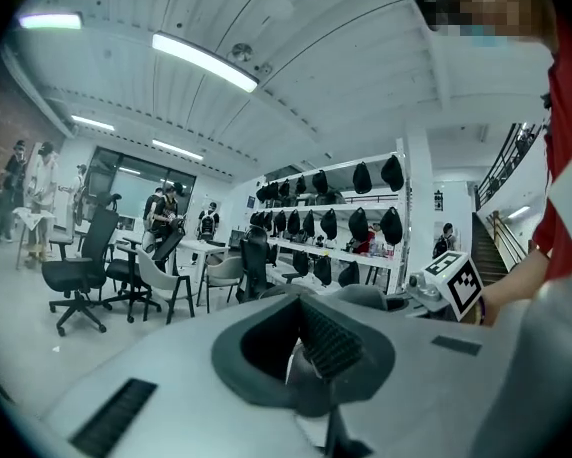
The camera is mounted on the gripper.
> What's the z-distance of the spot at column 200, row 139 from the camera? Use a full sentence.
The range from the camera to the spot at column 200, row 139 is 2.79 meters.
> Give an estimate of the distance between the spot at column 311, row 148 and the spot at column 336, row 178. Use a full sentence.
The spot at column 311, row 148 and the spot at column 336, row 178 are 1.29 meters apart.
> Tell which is farther away: the spot at column 219, row 304 or the spot at column 336, row 178. Use a full sentence.
Measured from the camera, the farther of the spot at column 219, row 304 and the spot at column 336, row 178 is the spot at column 219, row 304.
> How far are the spot at column 395, row 111 and the spot at column 219, row 304 from each other? Use a full sentence.
The actual distance between the spot at column 395, row 111 and the spot at column 219, row 304 is close to 3.58 meters.
> How distant is the spot at column 200, row 139 from the spot at column 316, row 124? Use a full sentence.
A string stretched from the spot at column 316, row 124 to the spot at column 200, row 139 would measure 2.50 meters.
